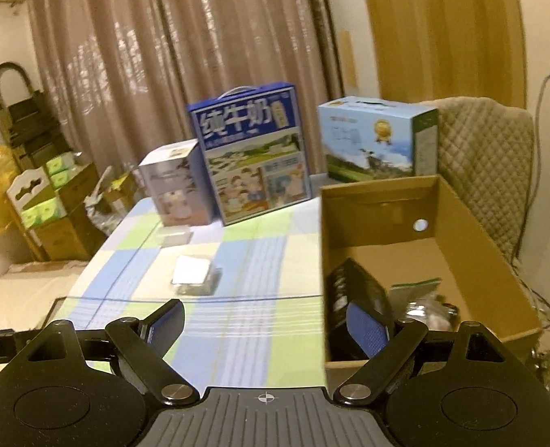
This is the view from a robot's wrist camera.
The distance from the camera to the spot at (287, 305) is 45.6 centimeters.
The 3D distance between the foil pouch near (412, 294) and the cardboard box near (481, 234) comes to 12.3 centimeters.
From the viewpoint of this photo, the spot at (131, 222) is 79.8 centimeters away.
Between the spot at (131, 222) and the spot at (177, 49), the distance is 106.2 centimeters.
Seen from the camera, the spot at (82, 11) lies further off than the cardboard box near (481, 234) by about 89.4 centimeters.
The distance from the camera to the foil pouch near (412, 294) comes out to 37.4 centimeters.
